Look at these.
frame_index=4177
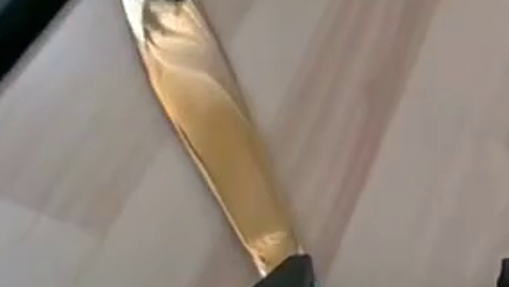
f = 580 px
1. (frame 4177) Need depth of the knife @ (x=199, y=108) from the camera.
Estimated at 11.3 cm.
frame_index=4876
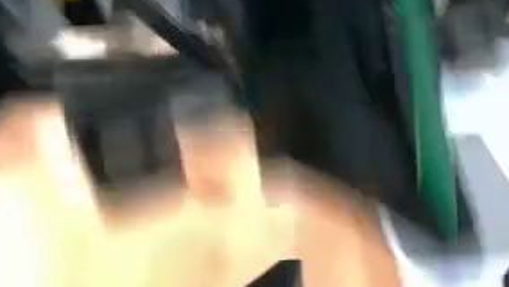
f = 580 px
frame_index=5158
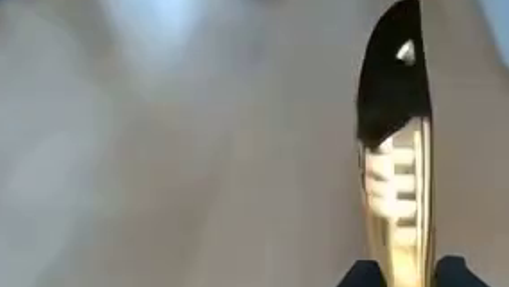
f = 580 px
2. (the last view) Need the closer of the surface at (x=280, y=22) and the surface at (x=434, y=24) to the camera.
The surface at (x=434, y=24) sits closer.
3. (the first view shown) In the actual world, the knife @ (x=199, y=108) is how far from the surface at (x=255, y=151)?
It comes to 1.4 cm.
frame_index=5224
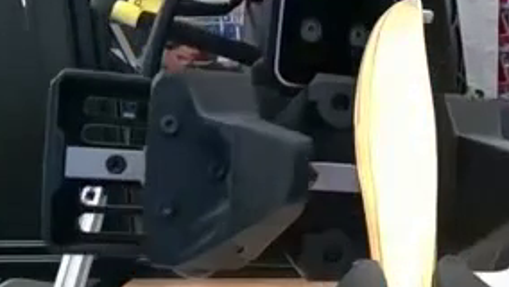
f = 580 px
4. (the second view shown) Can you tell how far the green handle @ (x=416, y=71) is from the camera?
Maybe 18.4 cm.
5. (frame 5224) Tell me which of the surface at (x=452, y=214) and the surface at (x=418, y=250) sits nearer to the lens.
That's the surface at (x=418, y=250).
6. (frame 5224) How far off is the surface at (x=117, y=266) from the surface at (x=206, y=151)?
Around 50.5 cm.
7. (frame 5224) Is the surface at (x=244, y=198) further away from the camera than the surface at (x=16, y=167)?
Nope.
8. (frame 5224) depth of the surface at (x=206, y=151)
Maybe 17.4 cm.
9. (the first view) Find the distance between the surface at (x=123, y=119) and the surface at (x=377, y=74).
About 4.9 cm.
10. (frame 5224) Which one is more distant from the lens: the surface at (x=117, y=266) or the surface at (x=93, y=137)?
The surface at (x=117, y=266), I'd say.
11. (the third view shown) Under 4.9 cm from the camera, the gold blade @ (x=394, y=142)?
Nope.
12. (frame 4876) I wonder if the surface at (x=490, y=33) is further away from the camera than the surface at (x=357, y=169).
Yep.
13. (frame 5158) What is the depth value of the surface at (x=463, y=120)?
Approximately 21.1 cm.
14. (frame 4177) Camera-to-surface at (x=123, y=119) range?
11.6 cm or so.
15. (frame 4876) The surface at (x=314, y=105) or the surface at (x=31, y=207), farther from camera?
The surface at (x=31, y=207) is deeper.
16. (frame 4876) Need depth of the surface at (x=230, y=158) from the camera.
51.0 cm, roughly.
